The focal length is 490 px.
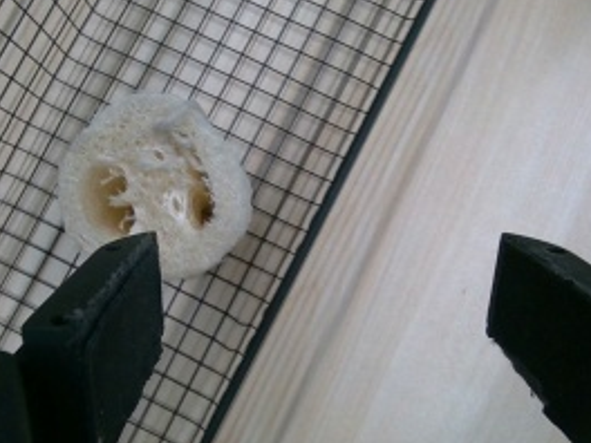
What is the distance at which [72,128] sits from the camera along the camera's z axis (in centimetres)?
23.8

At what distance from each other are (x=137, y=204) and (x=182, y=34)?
124 mm

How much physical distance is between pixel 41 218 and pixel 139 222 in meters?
0.104

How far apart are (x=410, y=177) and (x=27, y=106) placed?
7.57 inches

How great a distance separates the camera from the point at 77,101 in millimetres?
239

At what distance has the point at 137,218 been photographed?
0.158 meters

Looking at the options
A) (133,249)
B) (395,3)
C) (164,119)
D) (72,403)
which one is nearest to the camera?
(72,403)

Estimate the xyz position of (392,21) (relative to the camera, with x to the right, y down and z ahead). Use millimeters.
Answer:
(49, -101, 248)

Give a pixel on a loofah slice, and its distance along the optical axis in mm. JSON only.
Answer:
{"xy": [157, 184], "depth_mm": 156}

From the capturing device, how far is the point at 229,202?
15.5 centimetres

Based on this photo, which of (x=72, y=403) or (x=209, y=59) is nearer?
(x=72, y=403)

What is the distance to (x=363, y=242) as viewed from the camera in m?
0.235

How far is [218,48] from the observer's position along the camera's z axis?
0.794 ft

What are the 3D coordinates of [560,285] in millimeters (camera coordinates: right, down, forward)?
(43, 10, 79)

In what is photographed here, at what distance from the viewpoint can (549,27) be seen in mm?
250

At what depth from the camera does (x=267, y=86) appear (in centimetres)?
24.2

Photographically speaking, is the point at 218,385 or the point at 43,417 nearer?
the point at 43,417

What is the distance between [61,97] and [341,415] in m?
0.206
